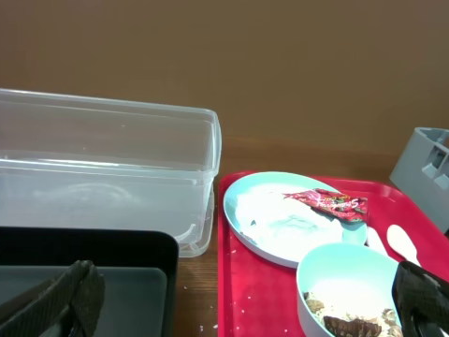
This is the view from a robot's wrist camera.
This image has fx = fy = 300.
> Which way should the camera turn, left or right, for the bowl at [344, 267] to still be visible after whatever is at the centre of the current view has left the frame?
right
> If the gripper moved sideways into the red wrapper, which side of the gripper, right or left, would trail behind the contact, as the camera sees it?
left
